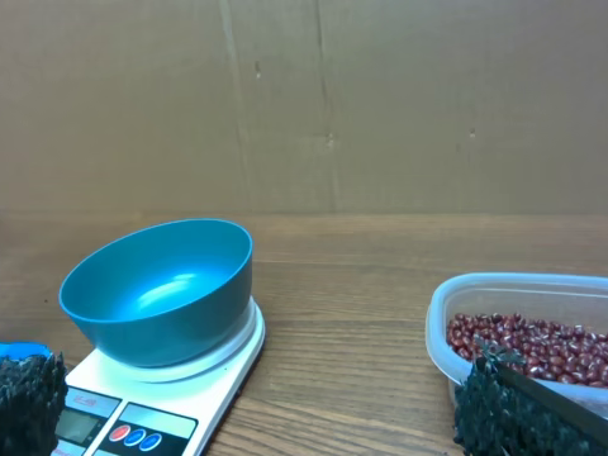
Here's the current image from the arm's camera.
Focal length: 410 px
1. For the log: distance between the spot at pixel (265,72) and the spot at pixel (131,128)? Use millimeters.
276 millimetres
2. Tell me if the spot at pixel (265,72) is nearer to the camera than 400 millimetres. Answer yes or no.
no
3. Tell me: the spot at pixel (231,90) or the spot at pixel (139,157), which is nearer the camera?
the spot at pixel (231,90)
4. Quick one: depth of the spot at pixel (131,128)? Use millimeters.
705 millimetres
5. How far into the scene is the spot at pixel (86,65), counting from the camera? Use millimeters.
678 millimetres
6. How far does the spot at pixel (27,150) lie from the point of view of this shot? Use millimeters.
801 millimetres
